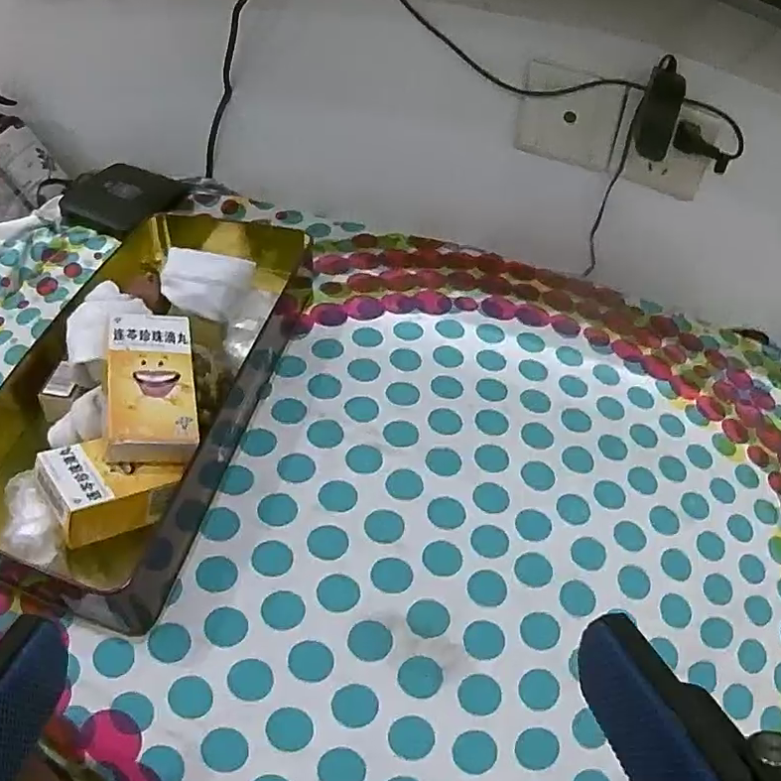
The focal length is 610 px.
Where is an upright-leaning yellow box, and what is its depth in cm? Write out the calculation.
Location: (151, 420)
Opposite edges: (105, 389), (194, 389)
Size in the image = 194 - 105 = 89 px
Actual size ~ 5.0 cm
Distance from the camera = focal length * actual size / size in the image = 610 * 5.0 / 89 = 34.3 cm
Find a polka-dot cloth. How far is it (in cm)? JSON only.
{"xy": [486, 452], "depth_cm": 41.0}
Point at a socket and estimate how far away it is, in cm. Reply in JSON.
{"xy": [570, 129], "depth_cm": 44.3}
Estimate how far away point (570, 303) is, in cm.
51.8
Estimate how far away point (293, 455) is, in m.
0.407
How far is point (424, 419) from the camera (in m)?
0.427
